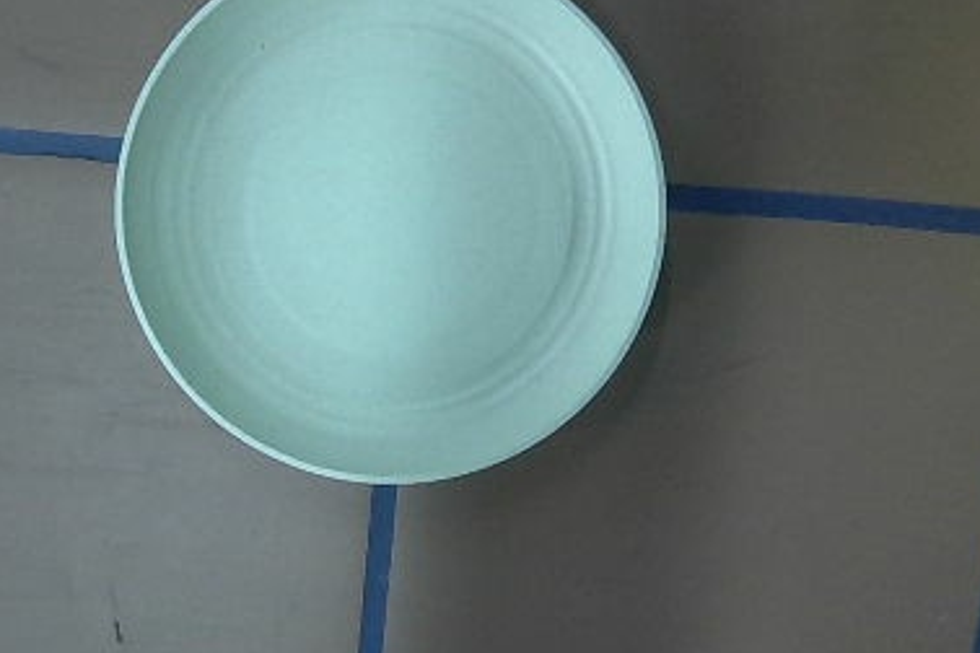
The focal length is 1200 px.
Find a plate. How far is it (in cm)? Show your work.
Location: (390, 174)
Edges: (117, 209), (665, 209)
Span in pixels = 665 - 117 = 548 px
Physical span ≈ 20.0 cm
Distance = focal length · physical span / span in pixels = 1200 · 20.0 / 548 = 43.8 cm
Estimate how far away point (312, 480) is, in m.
0.479
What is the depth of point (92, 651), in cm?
49.4
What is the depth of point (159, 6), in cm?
45.6
